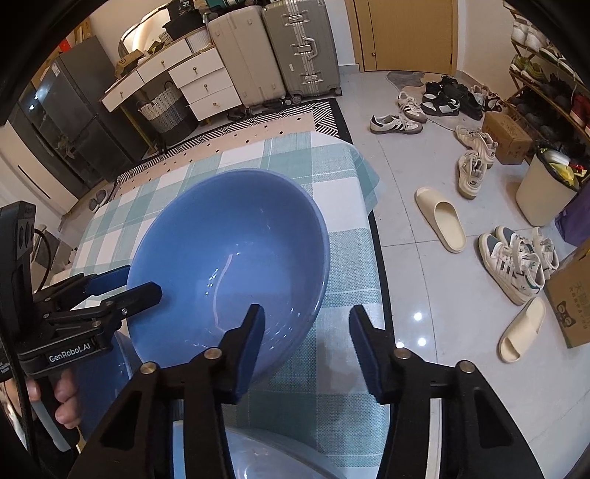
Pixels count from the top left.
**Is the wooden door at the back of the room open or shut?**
The wooden door is shut.

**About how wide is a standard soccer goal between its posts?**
about 7.3 metres

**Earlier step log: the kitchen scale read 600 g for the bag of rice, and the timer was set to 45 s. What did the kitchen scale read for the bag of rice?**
600 g

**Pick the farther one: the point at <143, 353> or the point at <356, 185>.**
the point at <356, 185>

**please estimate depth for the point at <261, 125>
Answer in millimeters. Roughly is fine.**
approx. 1269 millimetres

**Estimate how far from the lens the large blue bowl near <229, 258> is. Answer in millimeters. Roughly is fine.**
approx. 217 millimetres

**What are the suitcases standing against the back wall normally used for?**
They are used to carry clothes and belongings when travelling.

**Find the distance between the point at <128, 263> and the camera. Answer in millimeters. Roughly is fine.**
approx. 310 millimetres

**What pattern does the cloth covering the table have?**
checks

